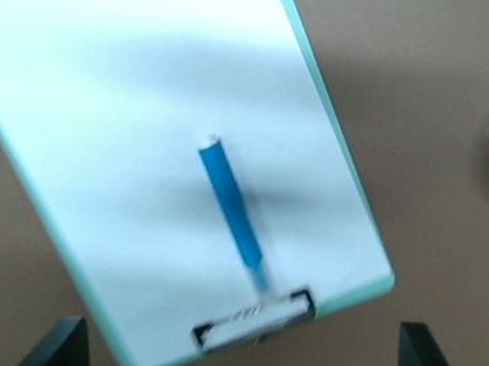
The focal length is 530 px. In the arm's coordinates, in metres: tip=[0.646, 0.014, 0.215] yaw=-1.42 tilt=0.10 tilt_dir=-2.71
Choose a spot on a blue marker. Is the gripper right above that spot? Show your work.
Blue marker: at (223, 182)
Where the gripper would land: (256, 162)
Offset right in the picture ≈ -0.023 m
Offset up in the picture ≈ -0.011 m
Picture right, in the arm's axes = (cos(yaw), sin(yaw)) = (cos(-1.42), sin(-1.42)) = (0.150, -0.989)
Picture up, in the arm's axes = (-sin(yaw), cos(yaw)) = (0.989, 0.150)
Move = offset right × picture right + offset up × picture up = -0.023 × (0.150, -0.989) + (-0.011) × (0.989, 0.150) = (-0.014, 0.021) m
New position = tip + move = (0.646, 0.014) + (-0.014, 0.021) = (0.632, 0.035) m
Distance to move = √((-0.014)² + 0.021²) = 0.025 m
Lined up (within 0.02 m)? 0.025 ≥ 0.02, so no
